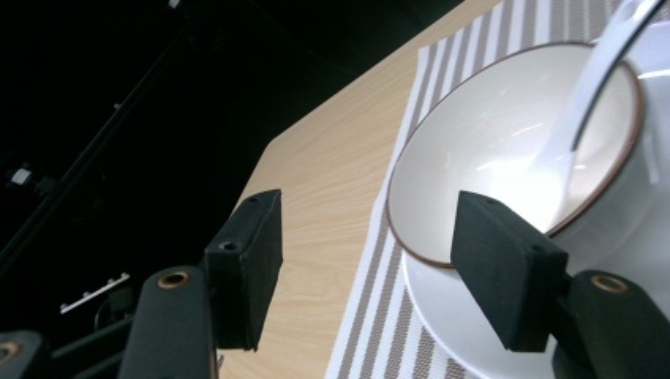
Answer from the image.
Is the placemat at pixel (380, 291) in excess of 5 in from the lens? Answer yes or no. Yes.
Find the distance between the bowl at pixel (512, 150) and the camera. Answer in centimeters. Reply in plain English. The camera is separated from the bowl at pixel (512, 150) by 18.2 cm.
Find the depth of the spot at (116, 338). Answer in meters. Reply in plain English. The camera sees the spot at (116, 338) at a depth of 0.064 m.
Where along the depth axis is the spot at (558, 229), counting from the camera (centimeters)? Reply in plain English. The distance between the lens and the spot at (558, 229) is 11.4 cm.
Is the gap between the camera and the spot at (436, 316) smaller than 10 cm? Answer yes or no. No.
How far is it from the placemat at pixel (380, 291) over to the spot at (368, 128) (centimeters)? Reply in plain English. Straight-line distance, the placemat at pixel (380, 291) to the spot at (368, 128): 22.8 cm.
